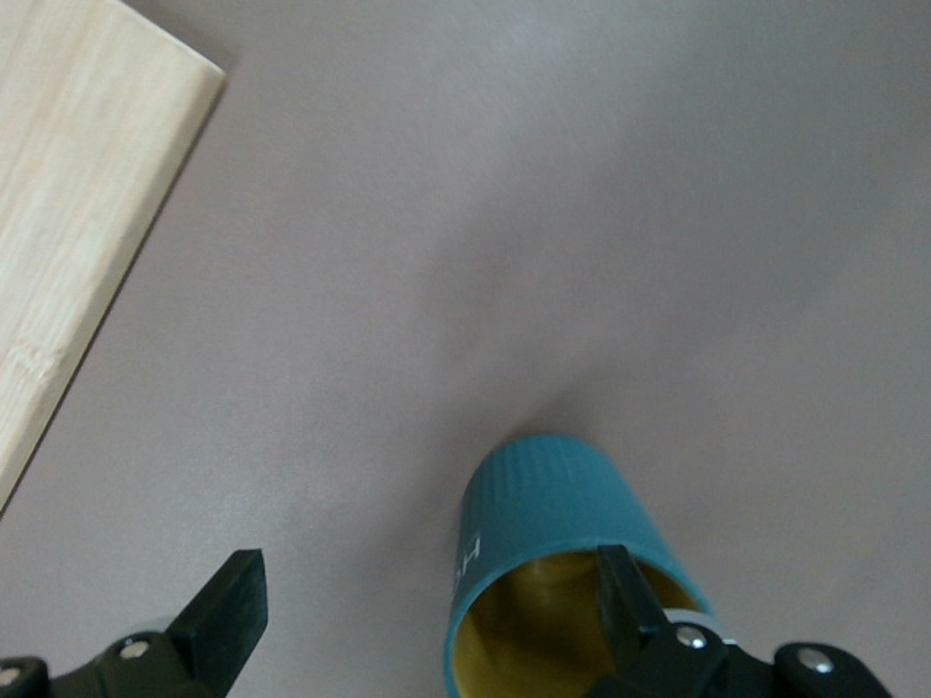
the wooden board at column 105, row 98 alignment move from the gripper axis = left: 13.2 cm / up: 15.2 cm
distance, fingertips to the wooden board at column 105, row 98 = 21.5 cm
